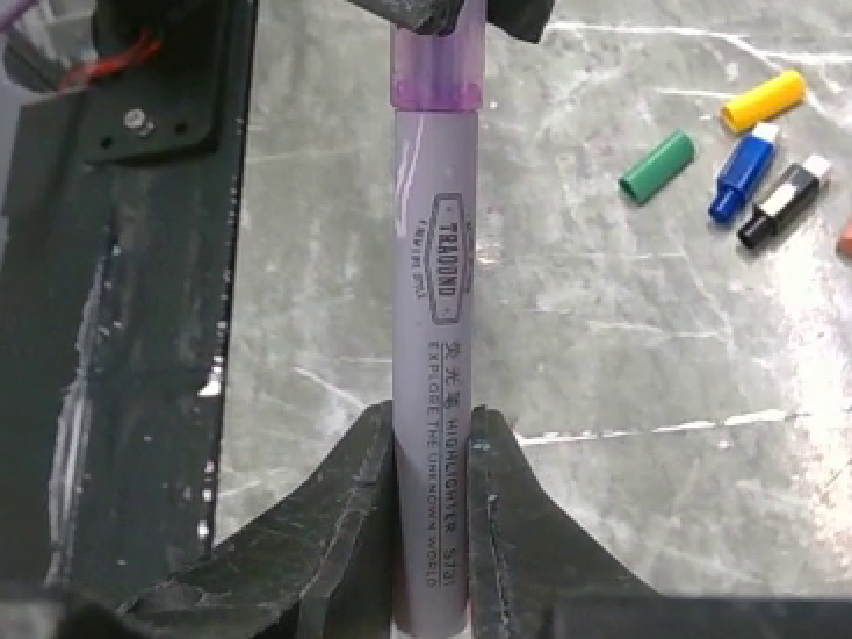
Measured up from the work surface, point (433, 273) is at 0.21m.
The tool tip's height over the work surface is 0.18m.
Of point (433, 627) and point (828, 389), point (433, 627) is higher.
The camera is 0.32m above the work surface.
